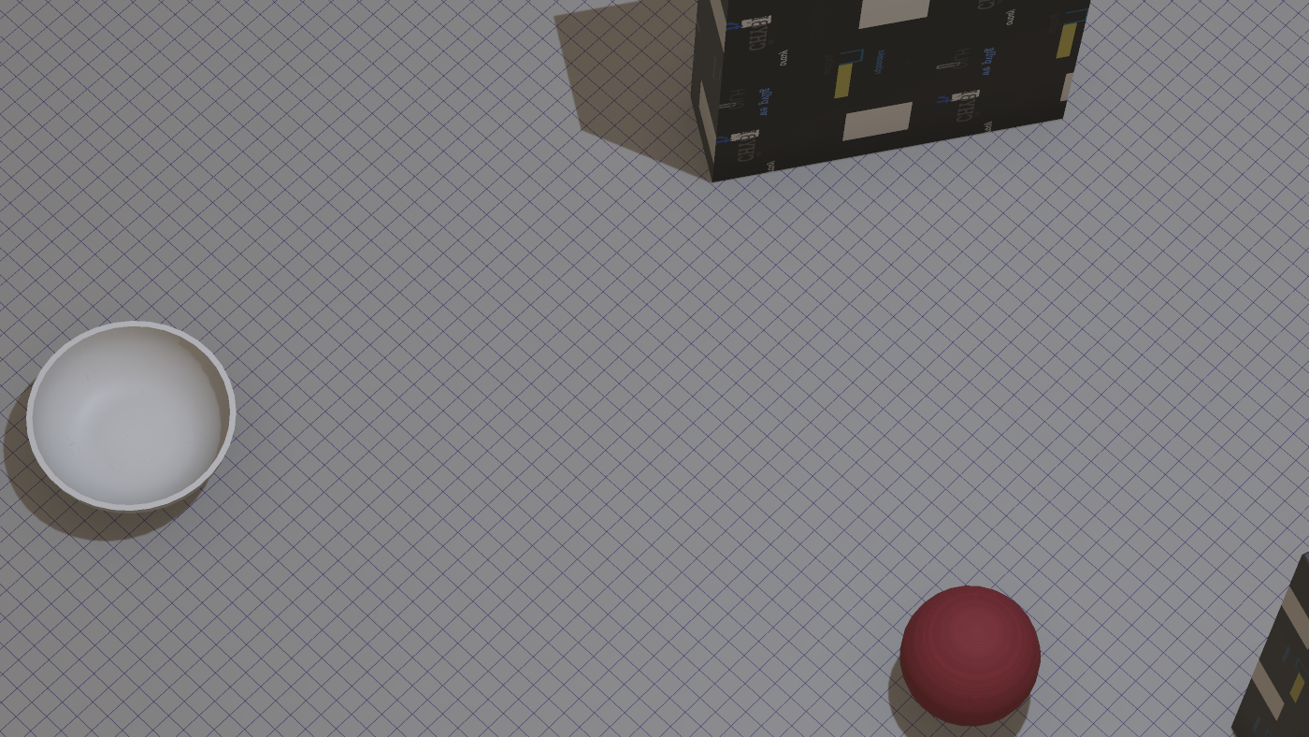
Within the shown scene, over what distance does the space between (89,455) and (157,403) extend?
4.4 cm

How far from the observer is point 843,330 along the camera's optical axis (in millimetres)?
2278

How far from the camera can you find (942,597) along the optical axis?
2.156m

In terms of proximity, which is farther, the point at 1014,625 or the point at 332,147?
the point at 332,147

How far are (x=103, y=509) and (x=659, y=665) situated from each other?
28.3cm

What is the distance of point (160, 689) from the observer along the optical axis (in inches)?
85.94

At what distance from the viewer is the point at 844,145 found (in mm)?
2306

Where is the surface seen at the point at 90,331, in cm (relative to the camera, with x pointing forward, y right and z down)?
(223.0, -28.1, -1.8)

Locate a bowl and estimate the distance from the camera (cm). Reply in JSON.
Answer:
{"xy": [131, 416], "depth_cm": 224.1}

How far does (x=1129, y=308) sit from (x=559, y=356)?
0.292 m

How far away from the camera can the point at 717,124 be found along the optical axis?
225.5 cm

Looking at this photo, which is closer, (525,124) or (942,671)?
(942,671)

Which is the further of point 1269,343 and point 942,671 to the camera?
point 1269,343

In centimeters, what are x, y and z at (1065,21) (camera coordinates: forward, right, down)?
(223.7, 20.5, -17.3)

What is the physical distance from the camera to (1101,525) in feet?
7.335

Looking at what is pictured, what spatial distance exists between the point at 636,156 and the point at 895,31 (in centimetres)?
17.8

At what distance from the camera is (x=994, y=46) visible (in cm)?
224.4

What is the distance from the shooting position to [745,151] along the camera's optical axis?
7.504 ft
